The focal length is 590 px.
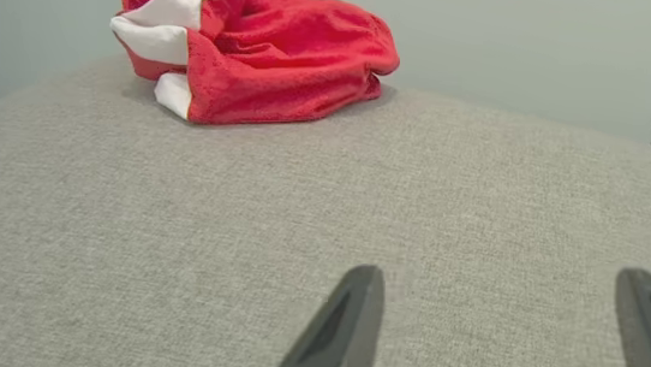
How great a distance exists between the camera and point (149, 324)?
241mm

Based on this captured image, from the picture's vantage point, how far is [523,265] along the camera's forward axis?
0.873 ft

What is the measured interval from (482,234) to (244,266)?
11.4 centimetres

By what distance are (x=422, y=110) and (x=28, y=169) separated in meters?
0.24

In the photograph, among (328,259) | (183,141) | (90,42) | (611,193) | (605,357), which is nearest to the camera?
(605,357)

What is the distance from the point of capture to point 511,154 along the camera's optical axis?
1.196ft

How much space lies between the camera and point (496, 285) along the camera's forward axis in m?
0.25

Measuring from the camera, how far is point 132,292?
0.838 feet

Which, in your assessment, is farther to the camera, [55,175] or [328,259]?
[55,175]

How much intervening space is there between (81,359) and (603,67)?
65.1 centimetres

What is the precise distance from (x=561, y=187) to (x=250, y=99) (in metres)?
0.19

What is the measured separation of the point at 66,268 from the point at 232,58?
0.16 m

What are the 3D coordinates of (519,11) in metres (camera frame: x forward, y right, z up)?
(0.686, 0.228, 0.207)

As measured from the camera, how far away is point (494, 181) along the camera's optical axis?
0.33m

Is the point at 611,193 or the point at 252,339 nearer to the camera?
the point at 252,339

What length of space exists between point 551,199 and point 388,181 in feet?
0.31

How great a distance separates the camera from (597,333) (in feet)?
0.75

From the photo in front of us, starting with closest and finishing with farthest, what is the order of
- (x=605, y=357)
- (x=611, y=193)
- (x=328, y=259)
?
(x=605, y=357), (x=328, y=259), (x=611, y=193)

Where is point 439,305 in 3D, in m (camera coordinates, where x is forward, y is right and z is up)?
(0.244, 0.048, -0.051)

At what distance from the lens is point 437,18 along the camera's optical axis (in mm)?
726

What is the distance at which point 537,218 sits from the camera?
301 millimetres

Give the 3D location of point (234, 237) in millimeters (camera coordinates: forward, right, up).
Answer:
(285, -40, -25)

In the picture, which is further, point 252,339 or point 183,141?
point 183,141
